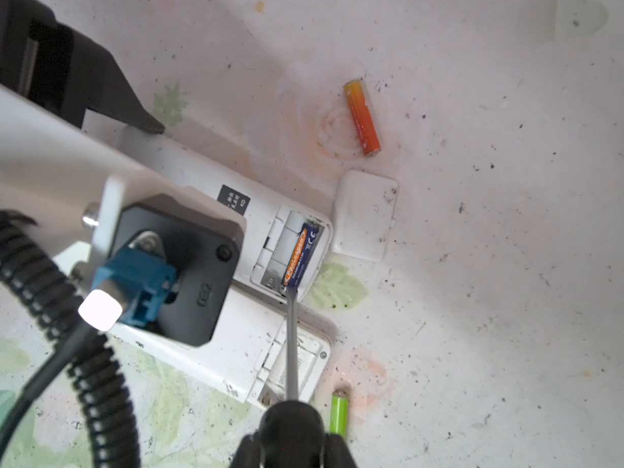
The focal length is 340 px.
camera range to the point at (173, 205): 4 inches
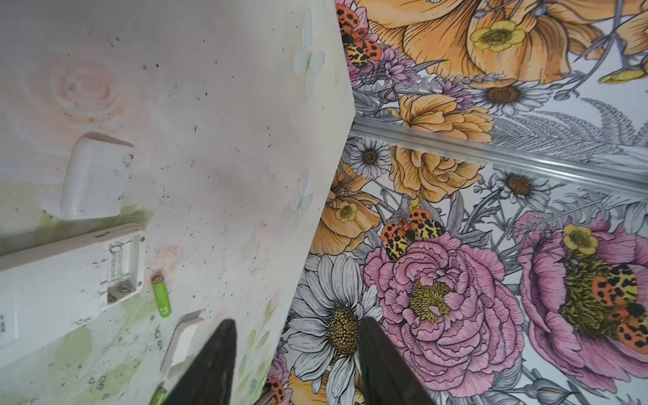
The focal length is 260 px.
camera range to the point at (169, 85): 8 inches
